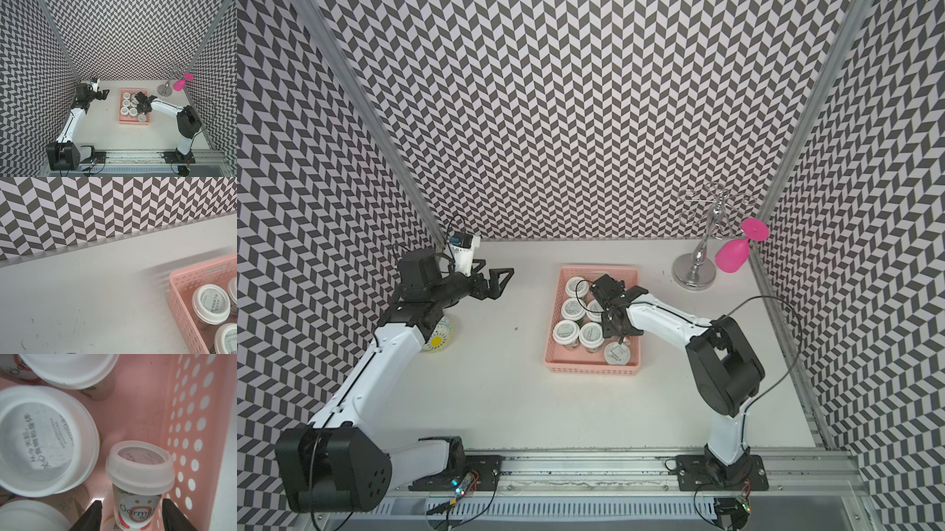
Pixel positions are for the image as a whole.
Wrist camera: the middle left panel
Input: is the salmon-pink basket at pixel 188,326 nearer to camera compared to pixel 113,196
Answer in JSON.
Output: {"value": true}
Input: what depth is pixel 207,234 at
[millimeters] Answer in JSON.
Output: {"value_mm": 536}
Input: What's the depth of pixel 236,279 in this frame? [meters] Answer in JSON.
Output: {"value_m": 0.336}
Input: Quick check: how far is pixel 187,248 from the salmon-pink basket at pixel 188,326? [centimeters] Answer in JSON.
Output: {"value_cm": 24.8}
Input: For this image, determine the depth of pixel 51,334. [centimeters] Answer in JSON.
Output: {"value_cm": 38.8}
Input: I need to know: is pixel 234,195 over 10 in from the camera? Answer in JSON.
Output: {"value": true}
